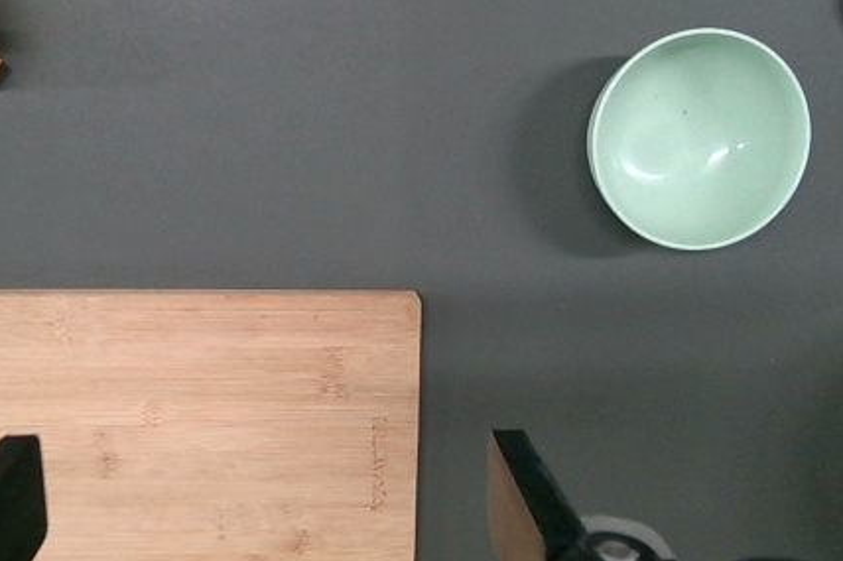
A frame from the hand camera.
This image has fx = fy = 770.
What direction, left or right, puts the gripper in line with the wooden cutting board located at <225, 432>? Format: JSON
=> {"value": "left"}
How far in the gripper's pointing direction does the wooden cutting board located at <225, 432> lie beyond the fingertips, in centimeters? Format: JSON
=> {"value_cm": 34.4}
